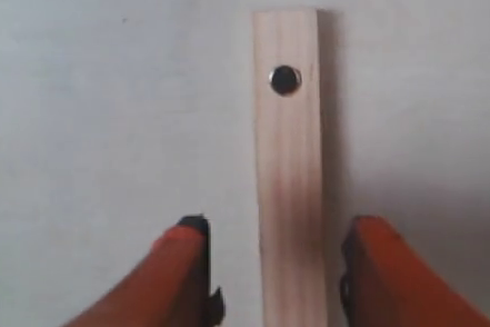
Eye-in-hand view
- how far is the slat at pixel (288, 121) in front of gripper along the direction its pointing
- 0.030 metres
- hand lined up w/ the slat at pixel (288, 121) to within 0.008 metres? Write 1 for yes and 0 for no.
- 0
